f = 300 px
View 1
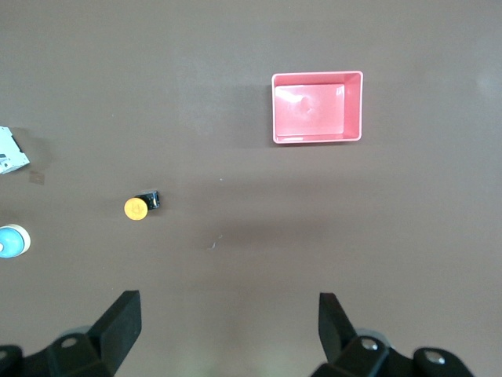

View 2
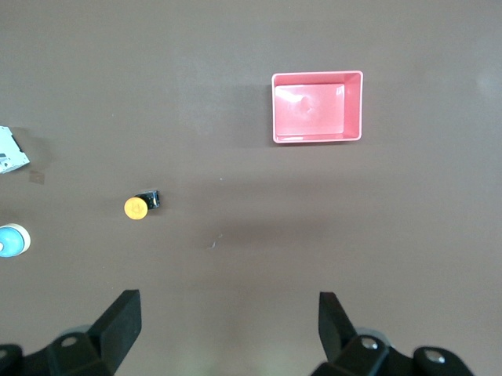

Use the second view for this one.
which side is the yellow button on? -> Left.
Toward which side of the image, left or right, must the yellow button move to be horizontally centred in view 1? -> Right.
